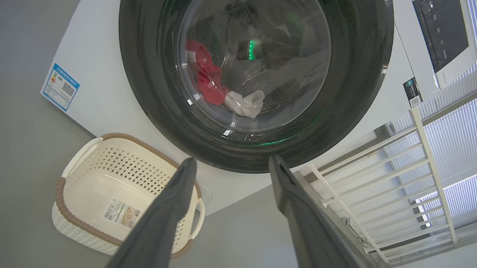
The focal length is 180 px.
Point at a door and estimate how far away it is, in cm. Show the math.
Pixel: (149, 93)
Edge pixels: (131, 86), (380, 86)
Size in the image = 380 - 131 = 249 px
Actual size ~ 44.5 cm
Depth = focal length * actual size / size in the image = 180 * 44.5 / 249 = 32.2 cm
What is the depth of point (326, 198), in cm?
143.0
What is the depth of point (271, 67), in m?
0.411
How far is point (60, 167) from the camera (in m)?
0.377
